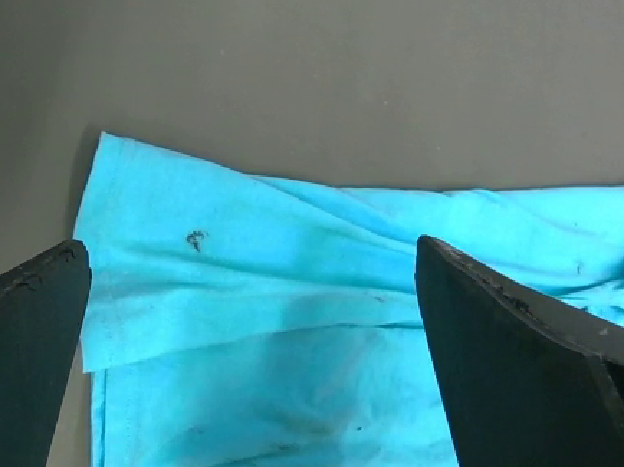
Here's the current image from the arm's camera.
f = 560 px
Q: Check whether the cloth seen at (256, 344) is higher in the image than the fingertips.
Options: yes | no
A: no
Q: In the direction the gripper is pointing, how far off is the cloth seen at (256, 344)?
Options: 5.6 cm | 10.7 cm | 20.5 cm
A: 5.6 cm
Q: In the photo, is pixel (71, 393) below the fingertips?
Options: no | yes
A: yes
